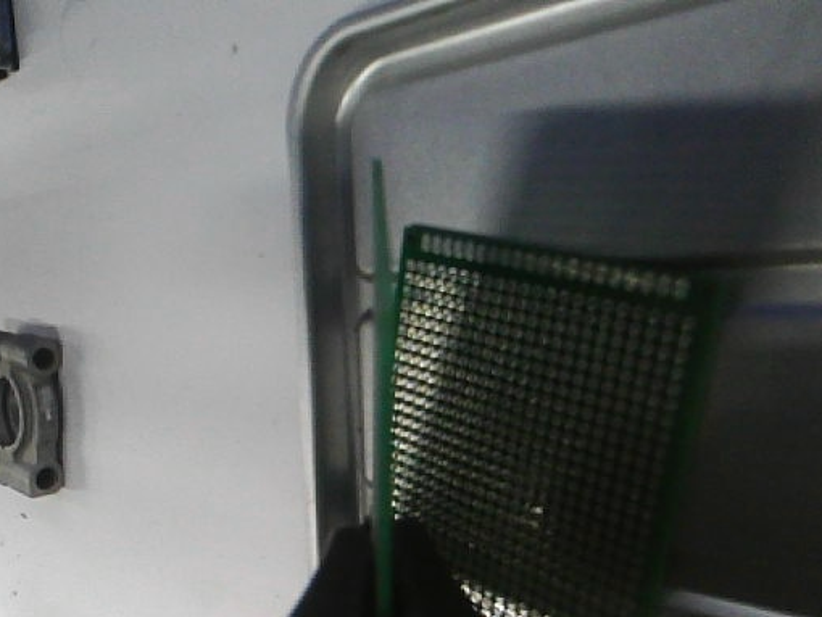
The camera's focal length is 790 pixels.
Operator: Hey, is the tray at 321,290 more than 1 inch away from the gripper's fingertips if you measure in a straight line? Write 1 for yes and 0 for no.
Robot: 1
Operator: Is the gripper's alignment error with respect to the thin green circuit board at 389,358 more than 2 inches? Write 1 for yes and 0 for no.
Robot: 0
